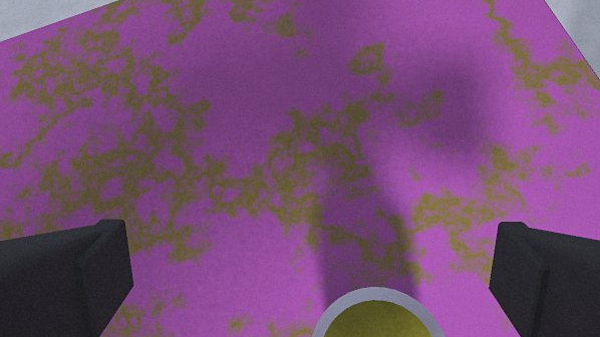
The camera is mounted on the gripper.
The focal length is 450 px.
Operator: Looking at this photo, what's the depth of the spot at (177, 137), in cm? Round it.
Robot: approx. 28 cm
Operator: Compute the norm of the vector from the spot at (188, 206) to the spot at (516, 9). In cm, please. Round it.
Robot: approx. 24 cm
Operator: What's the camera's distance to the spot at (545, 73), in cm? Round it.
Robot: approx. 26 cm
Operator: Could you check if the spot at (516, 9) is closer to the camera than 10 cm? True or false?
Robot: false
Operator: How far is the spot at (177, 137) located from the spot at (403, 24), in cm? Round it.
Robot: approx. 16 cm
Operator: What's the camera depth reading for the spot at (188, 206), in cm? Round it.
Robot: approx. 26 cm
